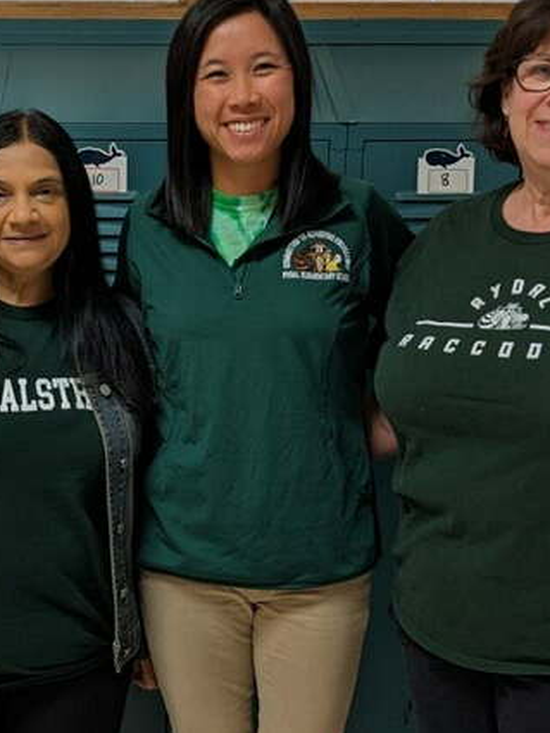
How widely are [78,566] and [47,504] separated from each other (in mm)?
110

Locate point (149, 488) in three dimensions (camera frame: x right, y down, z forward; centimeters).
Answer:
(-19, 19, 184)

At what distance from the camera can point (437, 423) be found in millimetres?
1658

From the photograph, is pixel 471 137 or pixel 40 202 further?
pixel 471 137

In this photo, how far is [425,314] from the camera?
5.60ft

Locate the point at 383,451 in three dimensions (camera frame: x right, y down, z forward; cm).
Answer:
(17, 14, 194)

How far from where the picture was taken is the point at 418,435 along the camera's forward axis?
169 cm

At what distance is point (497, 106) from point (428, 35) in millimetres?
500

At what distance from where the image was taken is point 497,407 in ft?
5.25

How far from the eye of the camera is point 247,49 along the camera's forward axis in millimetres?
1738

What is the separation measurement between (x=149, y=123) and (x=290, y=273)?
46cm

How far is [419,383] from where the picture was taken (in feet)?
5.46

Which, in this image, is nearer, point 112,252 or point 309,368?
point 309,368

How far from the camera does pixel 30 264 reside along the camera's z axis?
1.71 m

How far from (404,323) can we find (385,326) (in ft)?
0.34

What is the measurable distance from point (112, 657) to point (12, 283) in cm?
59

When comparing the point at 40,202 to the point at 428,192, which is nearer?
the point at 40,202

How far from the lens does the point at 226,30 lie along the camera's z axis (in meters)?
1.74

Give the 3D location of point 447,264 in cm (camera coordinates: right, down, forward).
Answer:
(24, -14, 172)

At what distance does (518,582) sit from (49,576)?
0.66 m

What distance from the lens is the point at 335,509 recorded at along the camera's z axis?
181cm
